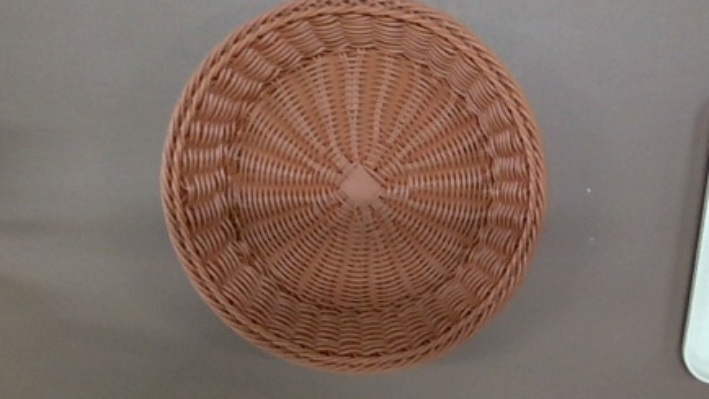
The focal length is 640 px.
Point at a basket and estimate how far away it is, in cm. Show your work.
Location: (355, 169)
Edges: (162, 182), (544, 182)
Span in pixels = 544 - 162 = 382 px
Physical span ≈ 29.0 cm
Distance = focal length × physical span / span in pixels = 640 × 29.0 / 382 = 48.6 cm
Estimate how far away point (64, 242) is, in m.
0.539
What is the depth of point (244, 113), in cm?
51.1
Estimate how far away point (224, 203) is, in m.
0.520
